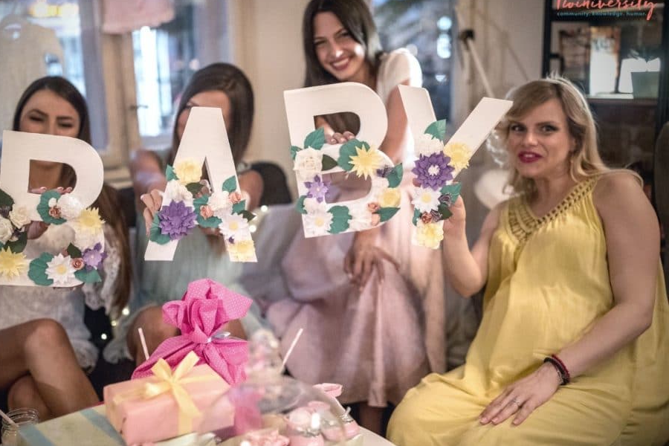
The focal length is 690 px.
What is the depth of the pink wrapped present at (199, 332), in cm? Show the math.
Edge pixels: (132, 375), (245, 375)
Actual size ~ 22.0 cm
Size in the image = 245 - 132 = 113 px
Depth = focal length * actual size / size in the image = 690 * 22.0 / 113 = 134.3 cm
